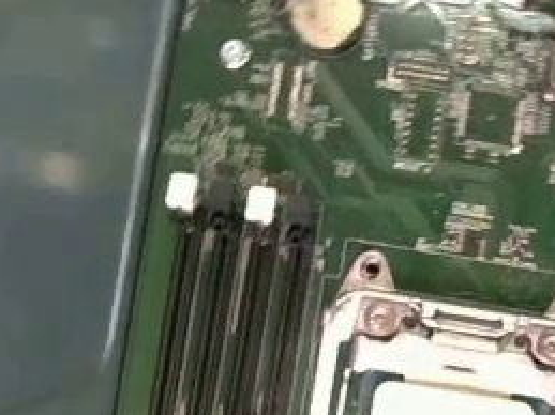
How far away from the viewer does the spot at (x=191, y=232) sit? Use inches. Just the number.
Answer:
9.2
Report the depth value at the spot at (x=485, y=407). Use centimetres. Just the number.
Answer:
21.7
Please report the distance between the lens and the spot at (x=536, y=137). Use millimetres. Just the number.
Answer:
225
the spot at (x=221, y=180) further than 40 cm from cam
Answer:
no
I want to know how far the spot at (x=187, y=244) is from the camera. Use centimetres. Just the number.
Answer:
23.5
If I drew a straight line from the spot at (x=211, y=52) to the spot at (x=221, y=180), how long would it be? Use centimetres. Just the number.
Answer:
4.2
